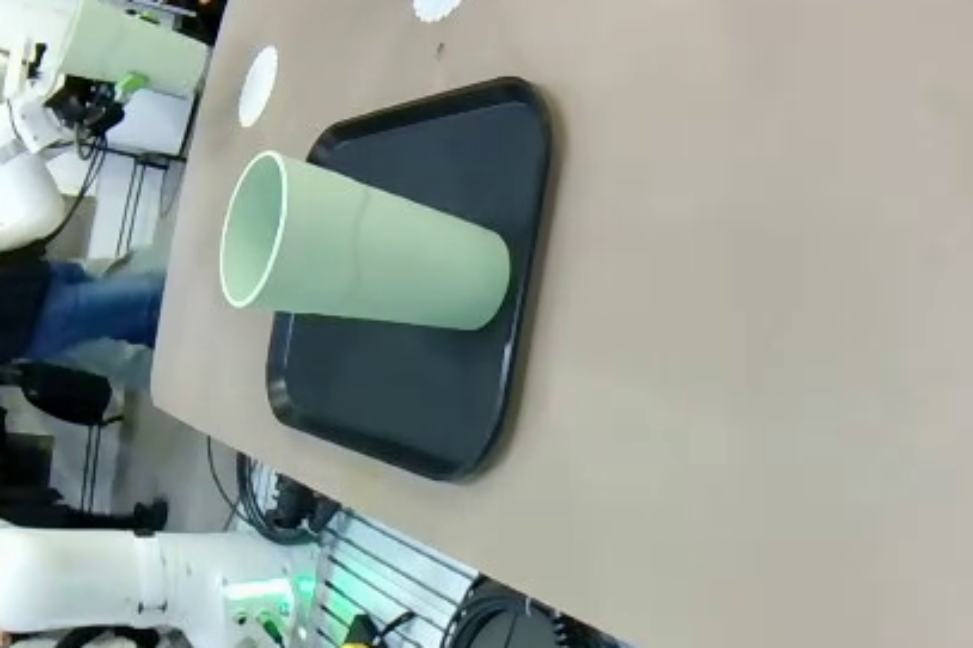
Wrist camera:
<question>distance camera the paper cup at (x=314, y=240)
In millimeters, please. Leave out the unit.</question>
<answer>430</answer>
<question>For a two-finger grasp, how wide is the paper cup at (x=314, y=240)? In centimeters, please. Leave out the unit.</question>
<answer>7.4</answer>
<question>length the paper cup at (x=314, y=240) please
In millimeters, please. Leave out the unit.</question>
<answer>172</answer>
